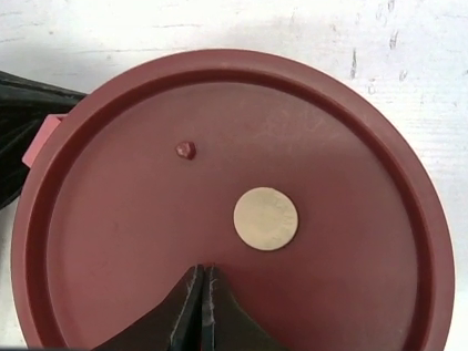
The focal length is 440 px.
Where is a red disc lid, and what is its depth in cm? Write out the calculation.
Pixel: (141, 175)
Edge pixels: (21, 196), (439, 206)
Apparent size = √((439 - 21)² + (206 - 196)²) = 418 px
True size ≈ 13.5 cm
Depth = focal length · true size / apparent size = 440 · 13.5 / 418 = 14.2 cm
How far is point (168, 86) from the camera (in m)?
0.141
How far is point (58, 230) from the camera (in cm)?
15.8
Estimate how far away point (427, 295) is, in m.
0.129
